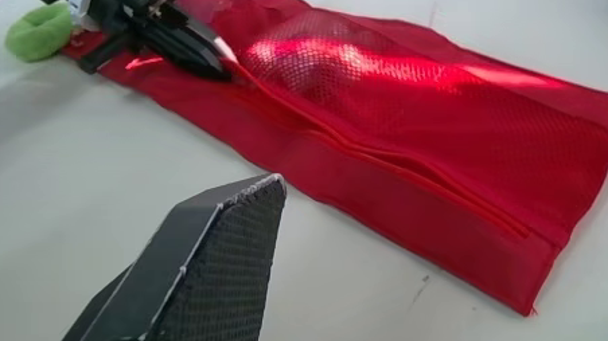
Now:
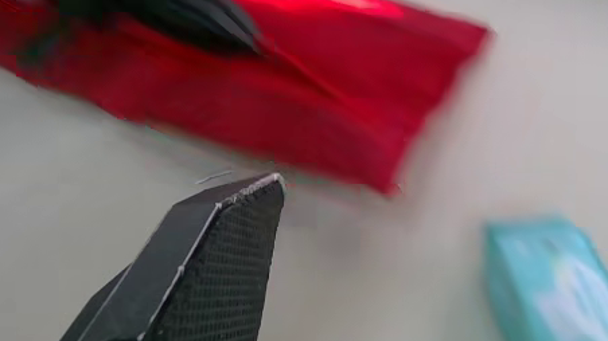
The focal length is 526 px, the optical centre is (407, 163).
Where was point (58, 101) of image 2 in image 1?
hidden
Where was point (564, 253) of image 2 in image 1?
out of view
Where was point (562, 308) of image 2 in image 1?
out of view
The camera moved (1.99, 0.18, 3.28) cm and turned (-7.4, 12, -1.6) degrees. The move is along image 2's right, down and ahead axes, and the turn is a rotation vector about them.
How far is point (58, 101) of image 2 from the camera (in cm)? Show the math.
Match in image 1: hidden, so can't triangulate
Estimated depth ~ 23.9 cm
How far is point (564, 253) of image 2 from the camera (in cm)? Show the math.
Match in image 1: out of view, so can't triangulate
Estimated depth ~ 19.2 cm
